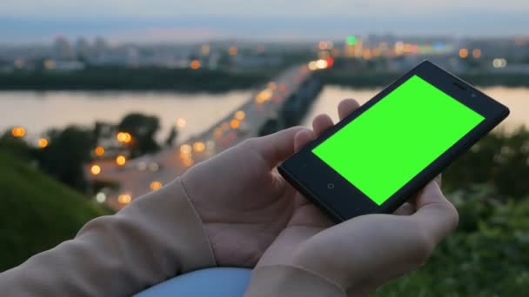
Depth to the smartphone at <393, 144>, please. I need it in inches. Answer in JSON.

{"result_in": 19.4}

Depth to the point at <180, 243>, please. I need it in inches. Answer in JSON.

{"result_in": 17.7}

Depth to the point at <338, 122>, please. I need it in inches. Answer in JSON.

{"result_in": 19.8}

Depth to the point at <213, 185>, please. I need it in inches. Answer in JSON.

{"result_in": 18.5}

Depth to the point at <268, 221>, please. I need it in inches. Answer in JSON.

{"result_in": 18.9}

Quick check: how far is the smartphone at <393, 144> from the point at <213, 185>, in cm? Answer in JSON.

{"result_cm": 11.1}

